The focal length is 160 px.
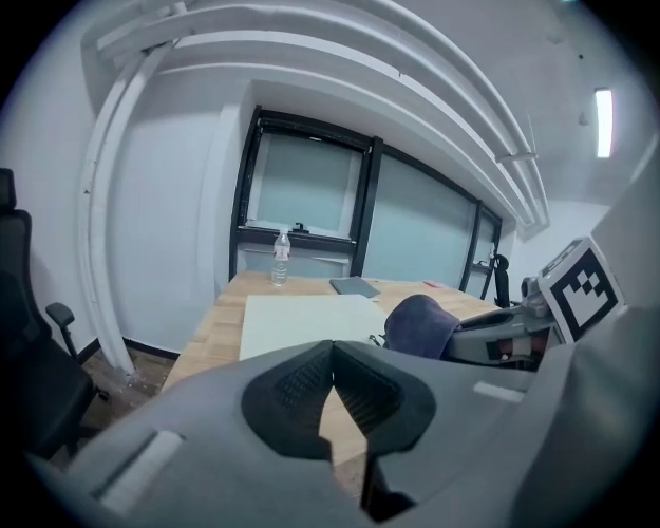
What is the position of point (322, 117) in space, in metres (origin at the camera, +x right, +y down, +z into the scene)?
(-0.056, -1.046, 0.901)

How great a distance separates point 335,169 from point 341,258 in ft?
2.275

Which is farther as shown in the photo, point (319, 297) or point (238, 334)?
point (319, 297)

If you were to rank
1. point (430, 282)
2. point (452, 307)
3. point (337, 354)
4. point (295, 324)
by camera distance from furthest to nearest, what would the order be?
point (430, 282) → point (452, 307) → point (295, 324) → point (337, 354)

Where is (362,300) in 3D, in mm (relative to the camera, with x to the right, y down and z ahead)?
(93, 104, 442)

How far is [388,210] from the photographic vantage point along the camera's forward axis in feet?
4.222

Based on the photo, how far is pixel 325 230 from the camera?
120.4 cm

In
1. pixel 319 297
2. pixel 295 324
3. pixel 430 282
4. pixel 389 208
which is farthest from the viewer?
pixel 389 208

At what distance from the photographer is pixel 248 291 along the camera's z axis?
1.699 ft

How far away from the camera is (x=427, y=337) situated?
0.144 m

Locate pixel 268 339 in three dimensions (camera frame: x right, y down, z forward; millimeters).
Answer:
(-100, 123, 237)

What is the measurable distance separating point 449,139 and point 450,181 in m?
0.559

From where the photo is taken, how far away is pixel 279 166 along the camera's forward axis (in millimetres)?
1003

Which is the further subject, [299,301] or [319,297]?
[319,297]

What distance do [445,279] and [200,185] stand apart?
2387 millimetres

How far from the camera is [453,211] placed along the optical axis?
153.3cm

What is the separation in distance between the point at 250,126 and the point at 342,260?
118.0 cm

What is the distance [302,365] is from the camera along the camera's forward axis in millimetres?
73

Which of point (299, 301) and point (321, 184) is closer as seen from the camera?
point (299, 301)

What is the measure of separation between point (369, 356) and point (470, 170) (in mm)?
1915

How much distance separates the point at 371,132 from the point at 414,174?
595 millimetres

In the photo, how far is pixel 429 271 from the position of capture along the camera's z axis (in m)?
1.577

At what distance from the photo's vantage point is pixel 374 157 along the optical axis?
3.513ft
